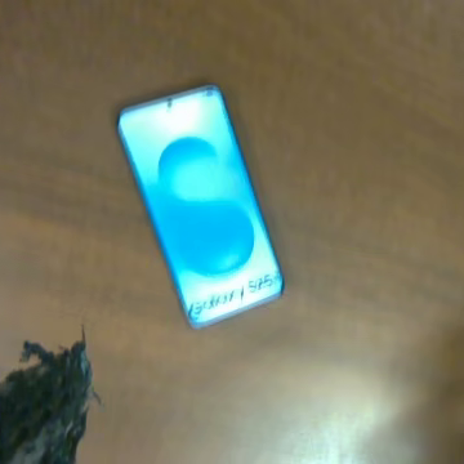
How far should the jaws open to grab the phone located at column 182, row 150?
7.4 centimeters
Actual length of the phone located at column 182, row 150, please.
16.2 centimeters
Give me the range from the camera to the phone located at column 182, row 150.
29.5 centimeters
